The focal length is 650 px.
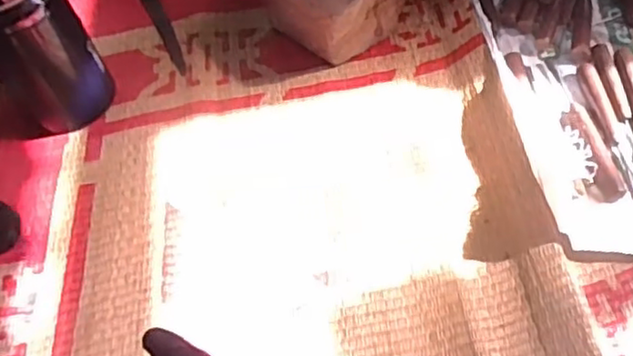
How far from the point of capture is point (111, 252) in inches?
26.41

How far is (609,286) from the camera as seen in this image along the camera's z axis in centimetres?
57.8

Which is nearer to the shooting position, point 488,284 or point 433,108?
point 488,284

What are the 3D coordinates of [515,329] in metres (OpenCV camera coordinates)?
(0.179, 0.136, 0.574)

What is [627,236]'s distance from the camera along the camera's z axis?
589mm

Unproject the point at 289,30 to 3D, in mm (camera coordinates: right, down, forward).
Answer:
(-31, -176, 770)

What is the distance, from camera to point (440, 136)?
0.688m

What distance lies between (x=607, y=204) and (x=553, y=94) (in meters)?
0.146

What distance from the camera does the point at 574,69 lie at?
693 mm

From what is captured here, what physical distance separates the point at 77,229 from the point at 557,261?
467mm

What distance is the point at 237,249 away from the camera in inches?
25.73

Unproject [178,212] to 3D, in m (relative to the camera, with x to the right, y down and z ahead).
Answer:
(-0.135, 0.033, 0.689)

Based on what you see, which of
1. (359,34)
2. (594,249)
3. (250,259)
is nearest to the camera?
(594,249)

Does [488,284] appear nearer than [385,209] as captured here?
Yes

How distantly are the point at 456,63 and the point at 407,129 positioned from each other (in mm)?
103

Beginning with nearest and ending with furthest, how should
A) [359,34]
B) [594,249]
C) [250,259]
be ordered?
1. [594,249]
2. [250,259]
3. [359,34]

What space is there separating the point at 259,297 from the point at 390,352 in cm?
13.2

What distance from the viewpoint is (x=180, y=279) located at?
0.650 meters

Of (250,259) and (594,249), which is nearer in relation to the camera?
(594,249)

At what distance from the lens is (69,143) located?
0.746 meters

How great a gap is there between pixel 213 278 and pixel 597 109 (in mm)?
429

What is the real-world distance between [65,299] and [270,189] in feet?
0.689

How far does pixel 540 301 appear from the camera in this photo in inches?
22.61
